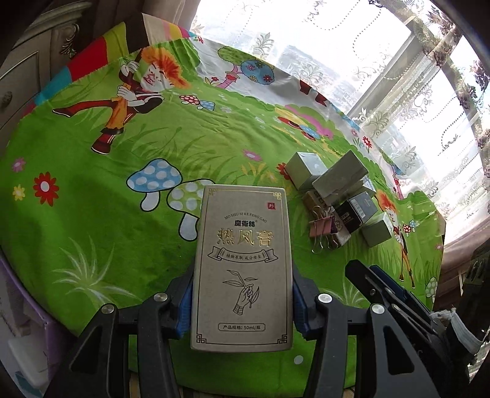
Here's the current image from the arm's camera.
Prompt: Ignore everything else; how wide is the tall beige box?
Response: 0.051 m.

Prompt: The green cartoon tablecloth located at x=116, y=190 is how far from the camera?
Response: 0.142 m.

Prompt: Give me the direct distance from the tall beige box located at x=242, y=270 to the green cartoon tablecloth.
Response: 0.132 m.

